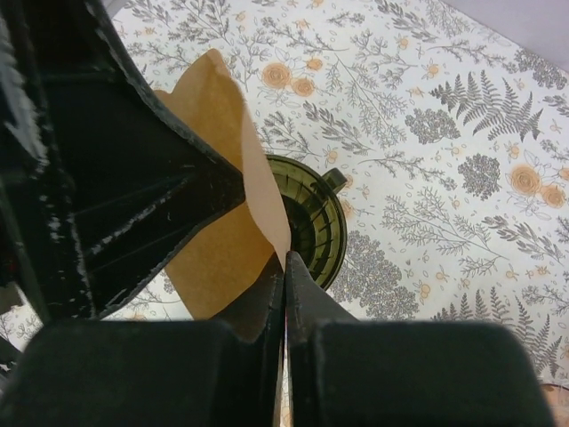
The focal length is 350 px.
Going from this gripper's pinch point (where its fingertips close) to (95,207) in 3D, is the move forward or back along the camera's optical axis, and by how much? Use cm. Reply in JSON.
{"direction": "back", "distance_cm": 5.6}

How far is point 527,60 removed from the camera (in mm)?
491

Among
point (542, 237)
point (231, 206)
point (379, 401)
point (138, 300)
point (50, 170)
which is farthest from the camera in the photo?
point (542, 237)

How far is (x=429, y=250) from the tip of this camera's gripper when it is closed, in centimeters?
33.5

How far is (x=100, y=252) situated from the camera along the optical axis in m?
0.10

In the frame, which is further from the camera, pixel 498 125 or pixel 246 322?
pixel 498 125

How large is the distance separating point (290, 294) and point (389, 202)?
370mm

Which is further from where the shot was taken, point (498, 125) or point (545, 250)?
point (498, 125)

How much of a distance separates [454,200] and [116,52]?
45.0 centimetres

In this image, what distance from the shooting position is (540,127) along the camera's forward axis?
470mm

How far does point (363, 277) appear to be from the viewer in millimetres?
423

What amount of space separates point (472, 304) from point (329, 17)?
434 mm

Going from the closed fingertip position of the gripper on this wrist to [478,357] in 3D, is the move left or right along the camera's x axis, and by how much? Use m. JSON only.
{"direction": "right", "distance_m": 0.019}

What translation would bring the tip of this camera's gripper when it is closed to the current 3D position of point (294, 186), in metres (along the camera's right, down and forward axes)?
(0.006, -0.041, 0.094)

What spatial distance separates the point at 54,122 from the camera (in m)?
0.07

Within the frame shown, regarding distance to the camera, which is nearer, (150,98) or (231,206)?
(150,98)

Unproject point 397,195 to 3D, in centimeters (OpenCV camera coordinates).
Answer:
(14.1, -2.8, 44.5)

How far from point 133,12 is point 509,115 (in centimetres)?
54.7

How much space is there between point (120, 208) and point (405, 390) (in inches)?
3.64

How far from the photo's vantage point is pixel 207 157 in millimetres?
117

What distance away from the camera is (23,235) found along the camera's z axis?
6.8 centimetres

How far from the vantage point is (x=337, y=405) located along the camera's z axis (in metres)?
0.03

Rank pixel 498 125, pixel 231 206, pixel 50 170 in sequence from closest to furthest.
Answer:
pixel 50 170 → pixel 231 206 → pixel 498 125

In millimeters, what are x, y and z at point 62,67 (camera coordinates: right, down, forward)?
(-46, -30, 70)

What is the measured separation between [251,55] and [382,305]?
0.38 meters

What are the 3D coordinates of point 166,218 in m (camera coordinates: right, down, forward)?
(-0.040, 0.000, 0.116)

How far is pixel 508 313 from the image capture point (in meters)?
0.42
